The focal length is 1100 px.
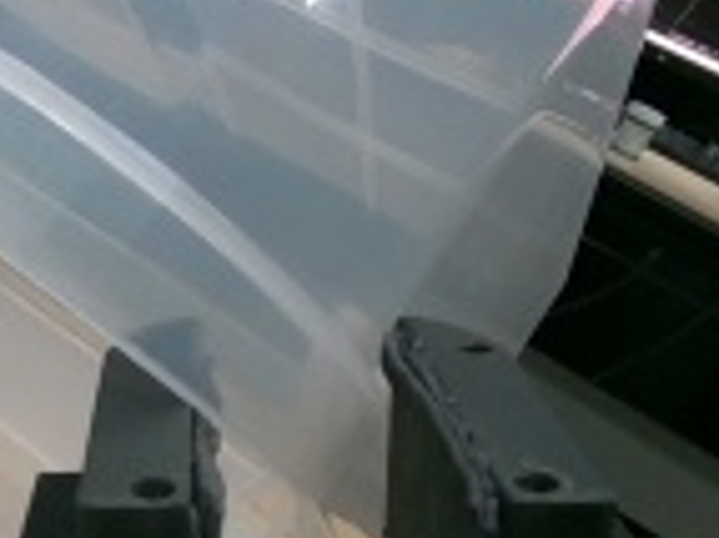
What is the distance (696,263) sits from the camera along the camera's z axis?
1.069m

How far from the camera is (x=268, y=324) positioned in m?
0.099

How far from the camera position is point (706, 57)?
5.274 feet

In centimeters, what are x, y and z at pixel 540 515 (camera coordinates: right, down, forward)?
(1.2, 1.7, 7.4)

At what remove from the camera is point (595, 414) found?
66.43 inches

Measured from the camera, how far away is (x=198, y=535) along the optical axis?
78 millimetres

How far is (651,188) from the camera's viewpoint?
1091 millimetres

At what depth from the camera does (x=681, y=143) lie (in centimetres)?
148.7

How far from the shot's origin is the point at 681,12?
63.51 inches

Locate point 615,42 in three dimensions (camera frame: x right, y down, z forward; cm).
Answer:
(3.2, -2.9, 14.8)

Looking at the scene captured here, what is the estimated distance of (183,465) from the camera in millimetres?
81

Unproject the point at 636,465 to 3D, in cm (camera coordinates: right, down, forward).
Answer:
(40.2, 29.3, 167.4)
